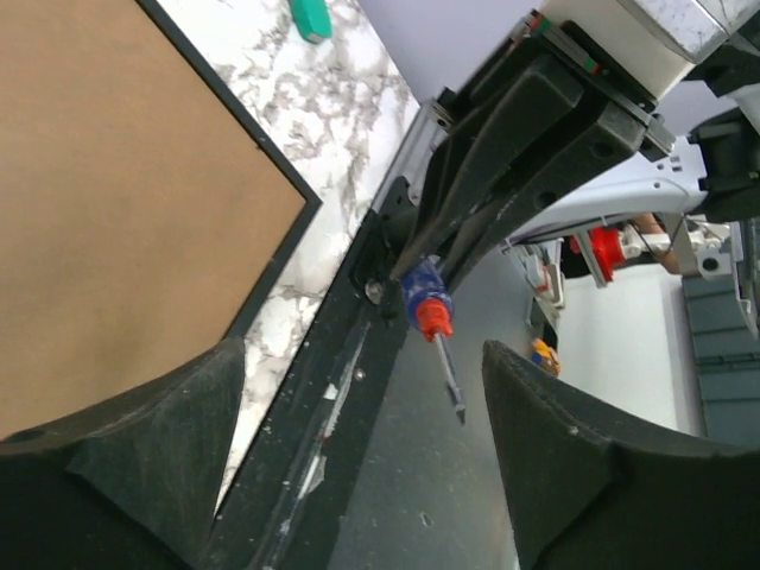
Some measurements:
In the pointing direction, the distance still to close between the jaws and the screwdriver seen at (425, 296) is 2 inches.
